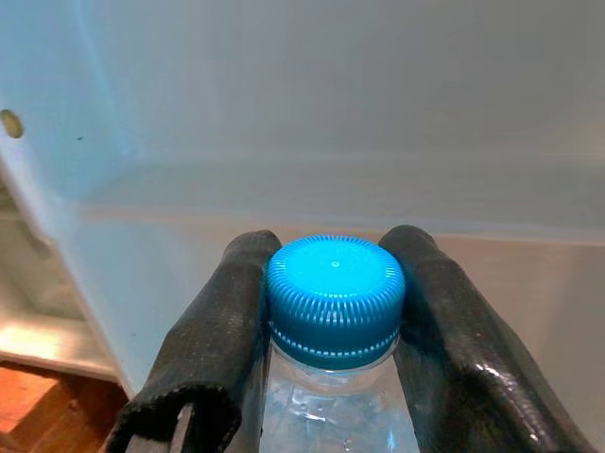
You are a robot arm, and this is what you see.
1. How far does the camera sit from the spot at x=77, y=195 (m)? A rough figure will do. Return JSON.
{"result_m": 0.24}
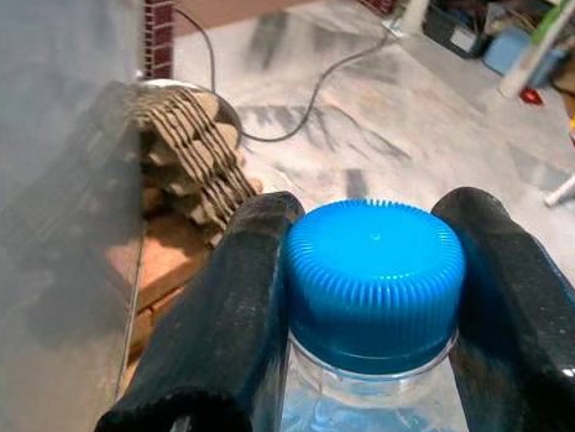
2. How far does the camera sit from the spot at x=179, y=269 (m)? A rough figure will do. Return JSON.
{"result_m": 0.72}
